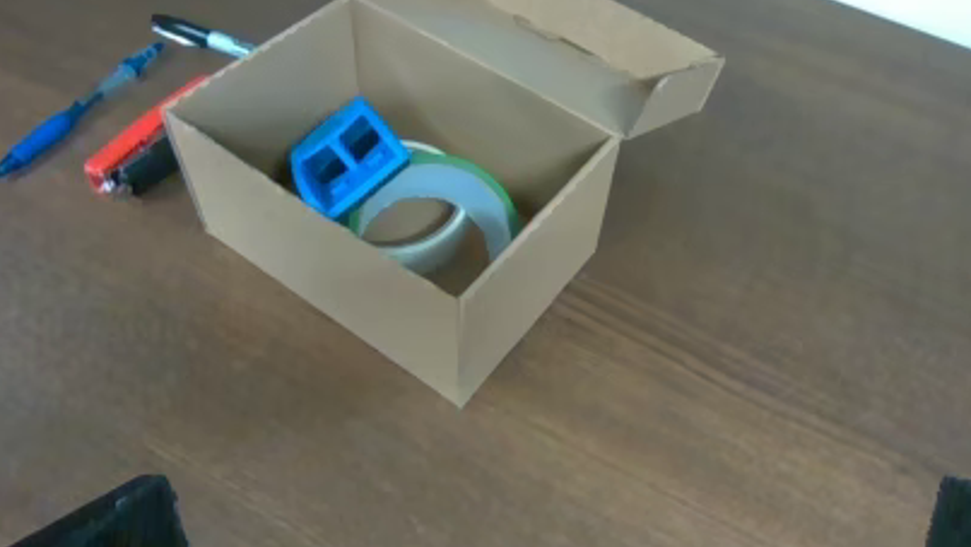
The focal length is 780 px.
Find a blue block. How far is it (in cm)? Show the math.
Pixel: (348, 155)
Opposite edges: (301, 194), (386, 126)
Size in pixels = √((386 − 301)² + (194 − 126)²) = 109 px
True size ≈ 5.5 cm
Depth = focal length × true size ÷ size in pixels = 780 × 5.5 ÷ 109 = 39.4 cm
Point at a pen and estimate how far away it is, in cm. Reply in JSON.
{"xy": [49, 133], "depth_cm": 49.1}
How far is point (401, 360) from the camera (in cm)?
42.3
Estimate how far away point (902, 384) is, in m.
0.45
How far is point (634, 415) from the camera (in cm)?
42.3
